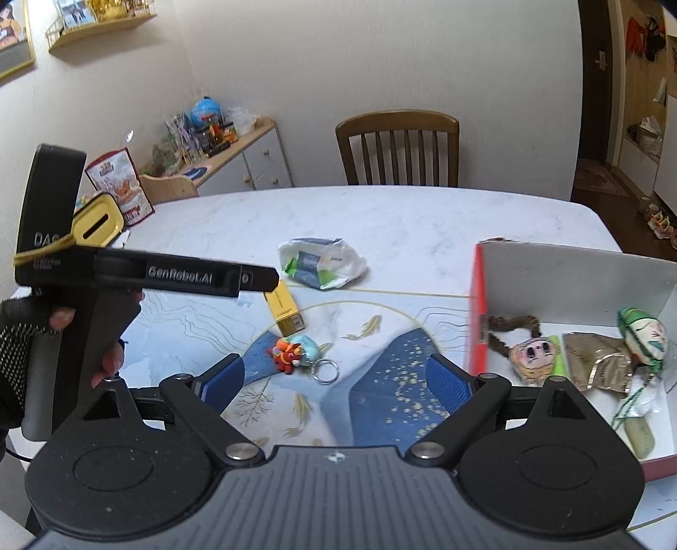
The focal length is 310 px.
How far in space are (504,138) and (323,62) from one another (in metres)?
0.76

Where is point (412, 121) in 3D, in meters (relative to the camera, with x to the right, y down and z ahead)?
(0.273, -0.572, 0.996)

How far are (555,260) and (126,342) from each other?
598 millimetres

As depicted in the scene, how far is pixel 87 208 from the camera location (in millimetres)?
631

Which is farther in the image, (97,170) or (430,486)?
(97,170)

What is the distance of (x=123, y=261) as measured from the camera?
0.13m

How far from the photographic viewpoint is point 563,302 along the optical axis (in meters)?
0.29

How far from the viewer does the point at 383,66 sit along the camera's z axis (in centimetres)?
97.1

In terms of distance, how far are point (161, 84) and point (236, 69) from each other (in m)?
0.33

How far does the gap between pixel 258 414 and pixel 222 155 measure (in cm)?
95.2

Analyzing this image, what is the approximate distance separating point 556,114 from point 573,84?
157 millimetres

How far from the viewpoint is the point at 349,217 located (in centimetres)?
56.5

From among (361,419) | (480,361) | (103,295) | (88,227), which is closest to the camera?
(103,295)

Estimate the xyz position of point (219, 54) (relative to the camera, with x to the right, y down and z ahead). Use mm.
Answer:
(-496, -984, 1037)

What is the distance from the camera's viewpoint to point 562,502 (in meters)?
0.03

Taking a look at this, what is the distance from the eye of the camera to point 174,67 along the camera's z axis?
3.287ft

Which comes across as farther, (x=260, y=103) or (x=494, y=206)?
(x=260, y=103)

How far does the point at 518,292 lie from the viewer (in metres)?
0.30

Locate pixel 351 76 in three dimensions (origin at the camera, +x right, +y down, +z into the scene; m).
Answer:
(0.062, -0.789, 1.027)

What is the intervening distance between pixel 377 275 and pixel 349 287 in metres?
0.04

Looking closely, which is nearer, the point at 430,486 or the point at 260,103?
the point at 430,486

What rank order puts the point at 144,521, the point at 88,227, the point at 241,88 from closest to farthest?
the point at 144,521 → the point at 88,227 → the point at 241,88

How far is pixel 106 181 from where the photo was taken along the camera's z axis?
69.1cm
